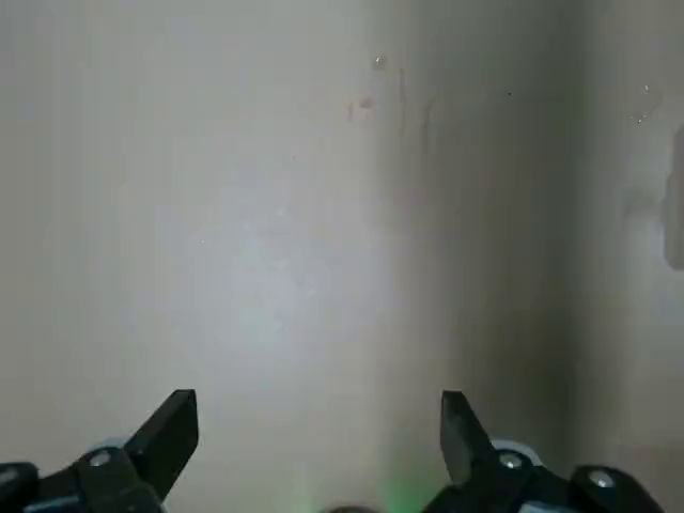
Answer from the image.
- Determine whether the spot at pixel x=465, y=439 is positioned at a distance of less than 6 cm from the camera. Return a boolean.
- False
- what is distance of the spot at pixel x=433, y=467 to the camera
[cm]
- 64.2 cm.
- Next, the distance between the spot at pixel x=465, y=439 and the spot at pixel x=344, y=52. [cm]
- 52.2 cm.
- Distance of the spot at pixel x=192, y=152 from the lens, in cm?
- 55.0 cm.
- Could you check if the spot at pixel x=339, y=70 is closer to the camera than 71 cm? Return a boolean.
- True
